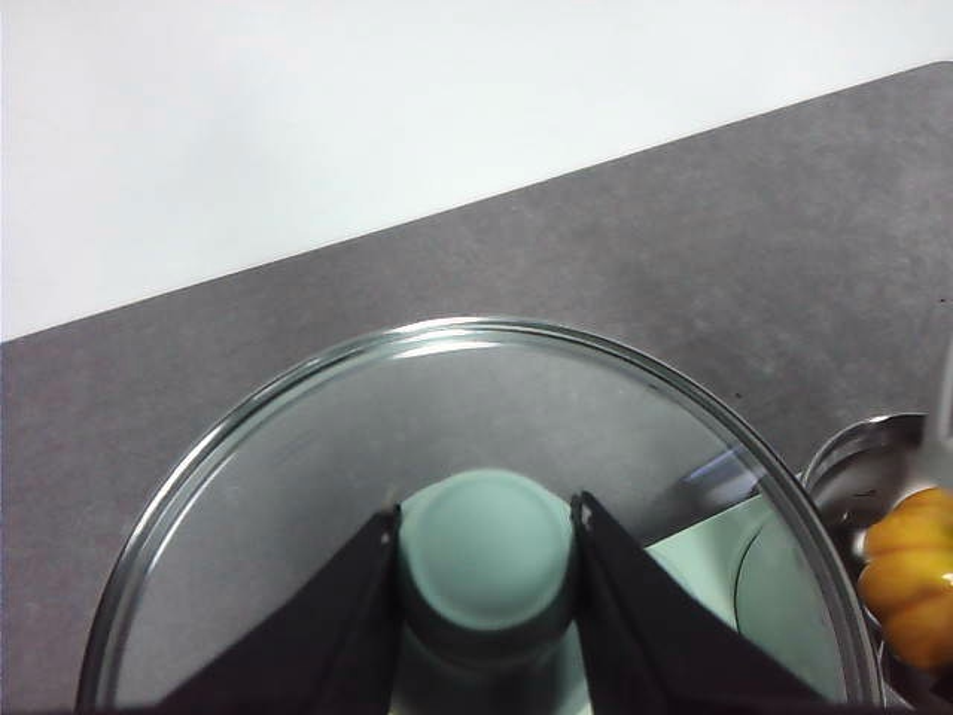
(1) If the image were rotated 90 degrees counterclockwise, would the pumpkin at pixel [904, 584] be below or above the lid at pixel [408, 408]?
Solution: above
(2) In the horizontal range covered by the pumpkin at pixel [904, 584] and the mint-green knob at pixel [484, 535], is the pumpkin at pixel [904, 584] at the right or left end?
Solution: right
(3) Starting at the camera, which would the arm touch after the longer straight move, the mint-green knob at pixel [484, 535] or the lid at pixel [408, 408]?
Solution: the lid
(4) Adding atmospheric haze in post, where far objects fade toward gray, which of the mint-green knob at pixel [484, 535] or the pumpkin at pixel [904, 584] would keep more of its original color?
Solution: the mint-green knob
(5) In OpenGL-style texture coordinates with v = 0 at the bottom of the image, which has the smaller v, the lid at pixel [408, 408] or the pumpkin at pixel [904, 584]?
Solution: the pumpkin
